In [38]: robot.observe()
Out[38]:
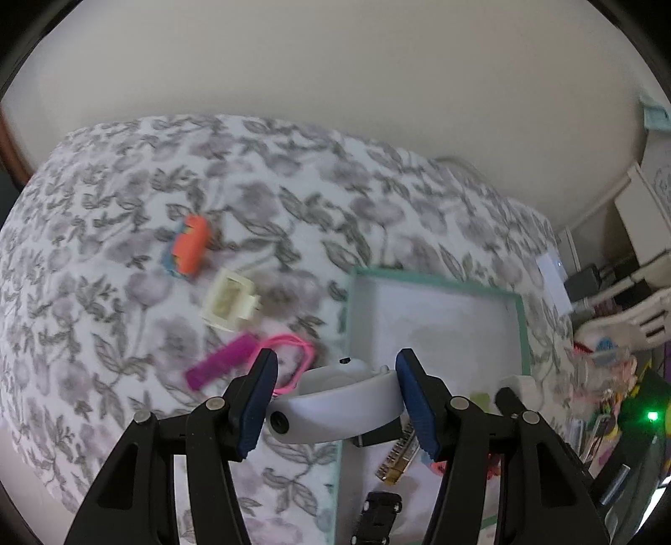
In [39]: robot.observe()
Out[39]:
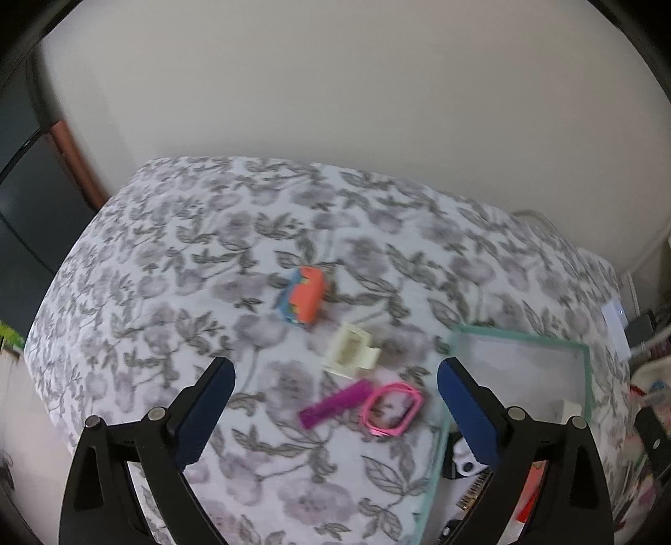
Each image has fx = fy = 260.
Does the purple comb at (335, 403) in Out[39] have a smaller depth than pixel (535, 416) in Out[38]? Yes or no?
no
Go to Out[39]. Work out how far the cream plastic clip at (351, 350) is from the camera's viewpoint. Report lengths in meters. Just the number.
0.256
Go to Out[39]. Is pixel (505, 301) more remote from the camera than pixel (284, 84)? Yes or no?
no
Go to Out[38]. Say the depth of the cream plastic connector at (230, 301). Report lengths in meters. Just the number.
0.221
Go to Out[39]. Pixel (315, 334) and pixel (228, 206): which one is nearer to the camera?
pixel (315, 334)
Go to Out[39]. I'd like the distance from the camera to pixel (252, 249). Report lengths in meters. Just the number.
0.357
